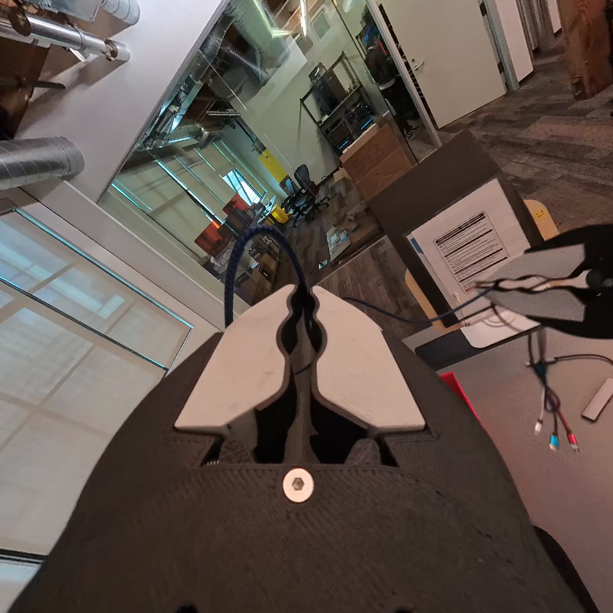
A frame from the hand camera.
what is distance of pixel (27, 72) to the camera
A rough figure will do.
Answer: The camera is 2.18 m from pixel (27, 72).
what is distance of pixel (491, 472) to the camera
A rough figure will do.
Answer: The camera is 0.06 m from pixel (491, 472).
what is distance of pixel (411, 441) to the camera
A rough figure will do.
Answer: The camera is 0.06 m from pixel (411, 441).
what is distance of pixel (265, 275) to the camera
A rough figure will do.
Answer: The camera is 4.40 m from pixel (265, 275).
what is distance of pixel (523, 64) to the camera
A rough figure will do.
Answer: The camera is 3.04 m from pixel (523, 64).
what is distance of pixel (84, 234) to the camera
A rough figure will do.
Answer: The camera is 2.89 m from pixel (84, 234).
